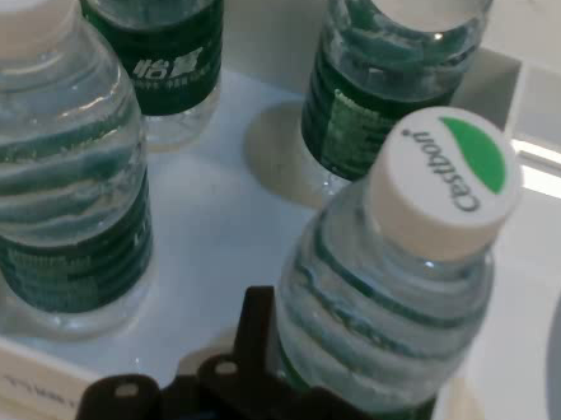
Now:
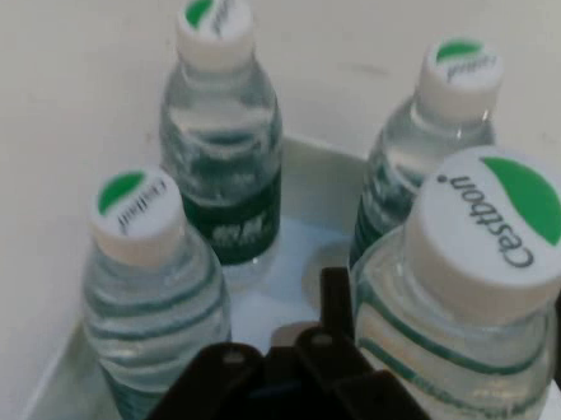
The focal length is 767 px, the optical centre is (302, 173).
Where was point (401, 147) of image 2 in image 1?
out of view
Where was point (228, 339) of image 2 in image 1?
[141, 189]
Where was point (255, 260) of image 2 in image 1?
[187, 112]
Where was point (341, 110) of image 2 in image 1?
out of view
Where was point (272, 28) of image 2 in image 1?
out of view
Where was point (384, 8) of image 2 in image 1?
out of view
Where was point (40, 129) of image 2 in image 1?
out of view
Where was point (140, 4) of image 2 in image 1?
out of view
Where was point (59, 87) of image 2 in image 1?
out of view
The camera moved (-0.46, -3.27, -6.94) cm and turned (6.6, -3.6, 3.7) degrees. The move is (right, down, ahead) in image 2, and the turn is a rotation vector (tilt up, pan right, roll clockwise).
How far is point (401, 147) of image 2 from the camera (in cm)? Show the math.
Same point in image 1: out of view, so can't triangulate
Depth by eye ≈ 33.0 cm
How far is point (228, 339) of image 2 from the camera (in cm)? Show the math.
Same point in image 1: (141, 189)
Lens distortion: small
Without the rotation = (141, 189) rotated by (-6.6, 3.6, -3.7) degrees = (194, 286)
Disparity in y = 286 − 339 = -53 px
Pixels from centre = 286 − 173 = 113 px
Depth = (focal length × move down − pixels from centre × move ahead) / disparity = (767 × (-3.27) − 113 × (-6.94)) / (-53) = (-2508.09 − (-784.22)) / (-53) = -1723.87 / (-53) = 32.5 cm
